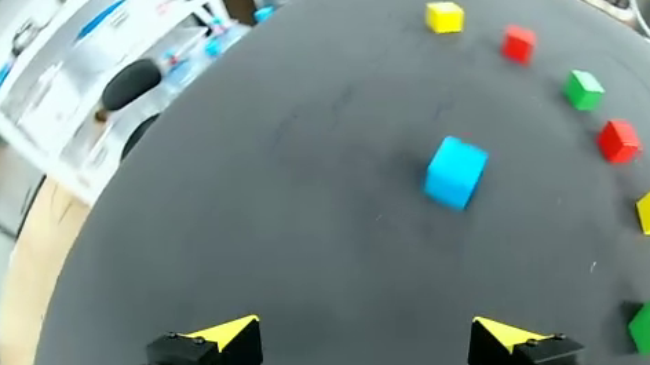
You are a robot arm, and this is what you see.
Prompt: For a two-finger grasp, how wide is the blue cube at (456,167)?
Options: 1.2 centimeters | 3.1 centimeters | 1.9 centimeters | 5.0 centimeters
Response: 3.1 centimeters

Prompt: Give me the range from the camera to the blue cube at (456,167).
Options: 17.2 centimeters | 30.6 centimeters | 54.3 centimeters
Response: 17.2 centimeters

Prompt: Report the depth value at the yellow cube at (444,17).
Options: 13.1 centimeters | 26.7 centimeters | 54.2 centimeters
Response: 26.7 centimeters

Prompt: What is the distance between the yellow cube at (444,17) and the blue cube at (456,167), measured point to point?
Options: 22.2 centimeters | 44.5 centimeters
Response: 22.2 centimeters

